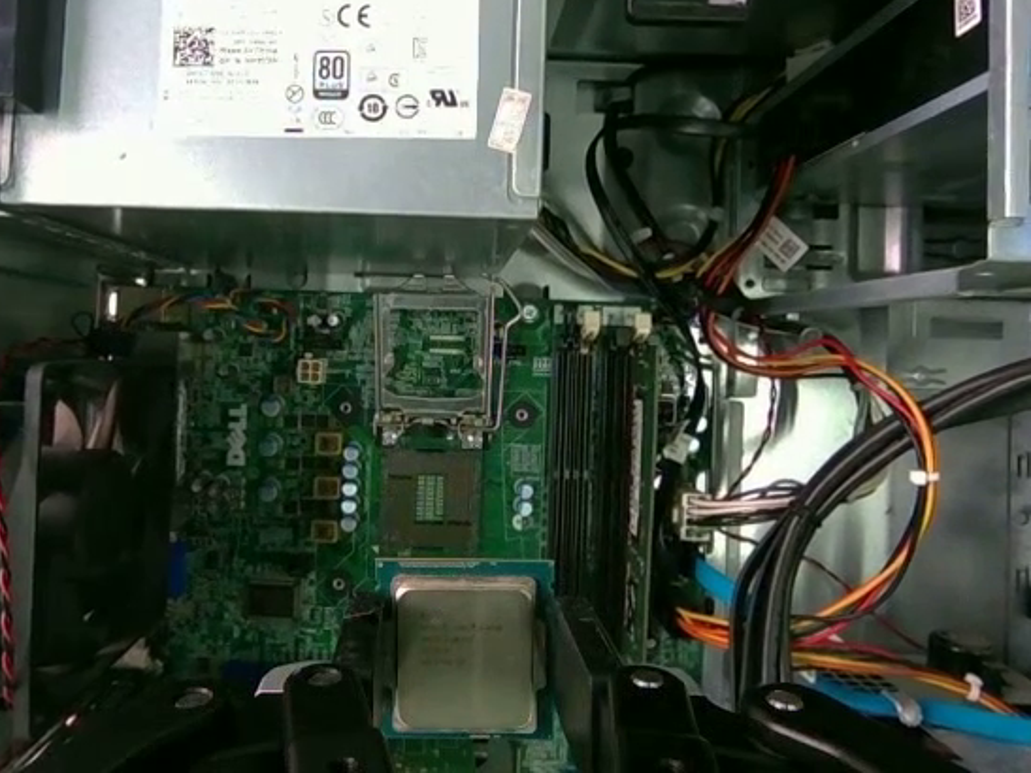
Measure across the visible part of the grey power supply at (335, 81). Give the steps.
Physical span ≈ 11.7 cm
Edges: (62, 79), (539, 84)
Apparent span = √((539 - 62)² + (84 - 79)²) = 477 px
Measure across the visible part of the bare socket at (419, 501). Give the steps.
Physical span ≈ 4.1 cm
Edges: (383, 501), (481, 503)
Apparent span = √((481 - 383)² + (503 - 501)²) = 98 px
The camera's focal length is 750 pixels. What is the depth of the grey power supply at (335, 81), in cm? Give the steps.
Distance from the camera = focal length × physical span / apparent span = 750 × 11.7 / 477 = 18.4 cm
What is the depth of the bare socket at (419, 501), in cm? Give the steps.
Distance from the camera = focal length × physical span / apparent span = 750 × 4.1 / 98 = 31.4 cm
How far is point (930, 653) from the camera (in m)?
0.306
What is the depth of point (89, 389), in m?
0.213
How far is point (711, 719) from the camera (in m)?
0.107
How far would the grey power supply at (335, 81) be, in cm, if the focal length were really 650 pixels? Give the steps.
Distance from the camera = focal length × physical span / apparent span = 650 × 11.7 / 477 = 15.9 cm
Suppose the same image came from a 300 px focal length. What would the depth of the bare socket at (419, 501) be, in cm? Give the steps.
Distance from the camera = focal length × physical span / apparent span = 300 × 4.1 / 98 = 12.6 cm
